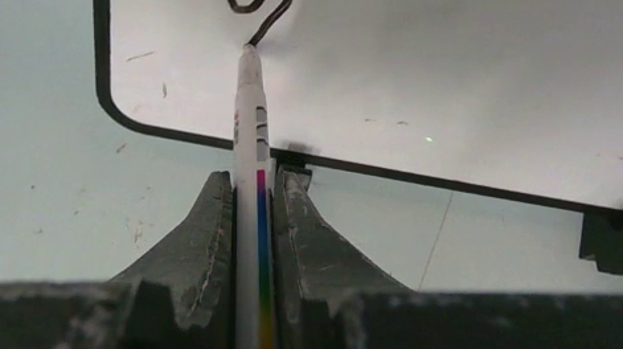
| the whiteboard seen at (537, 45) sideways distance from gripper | Right by 9.4 cm |
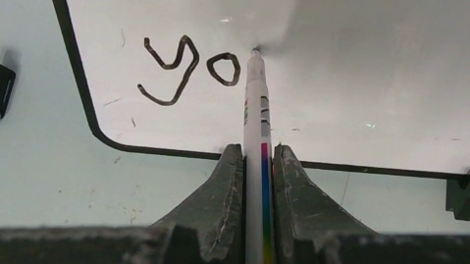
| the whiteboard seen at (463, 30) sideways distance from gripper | Right by 9.0 cm |
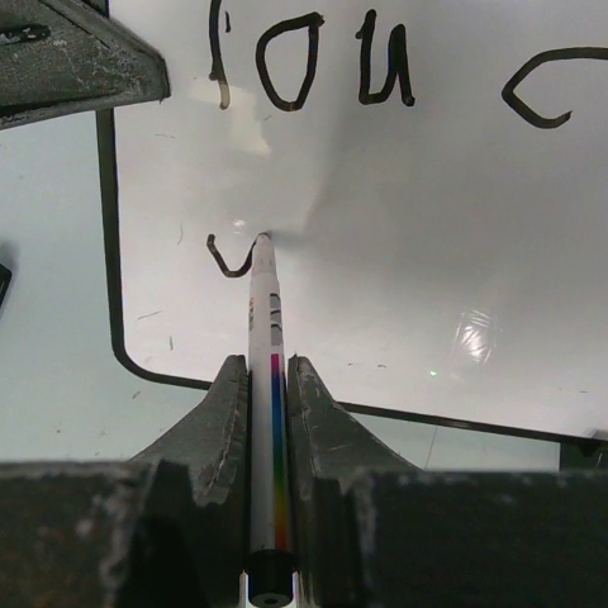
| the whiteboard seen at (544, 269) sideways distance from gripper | Right by 10.0 cm |
